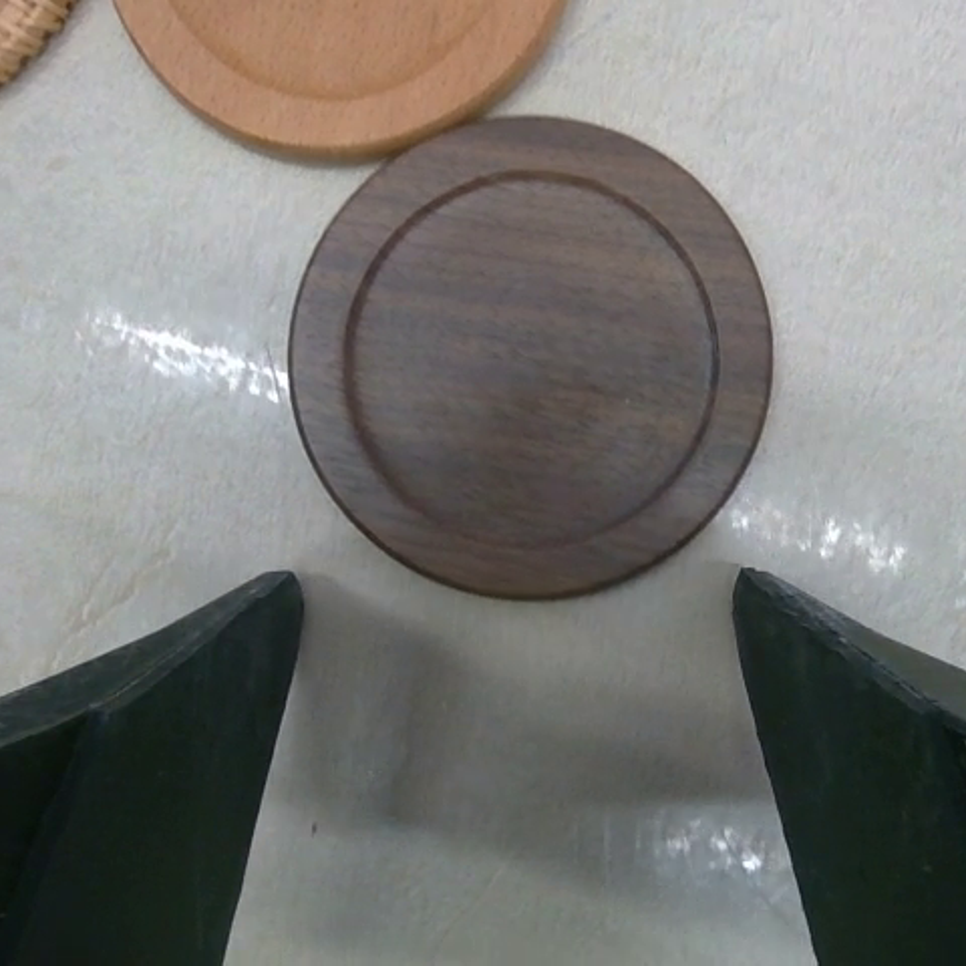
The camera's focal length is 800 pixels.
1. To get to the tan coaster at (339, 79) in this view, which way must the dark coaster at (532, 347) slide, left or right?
Left.
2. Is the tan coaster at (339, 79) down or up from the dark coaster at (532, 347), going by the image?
Up.
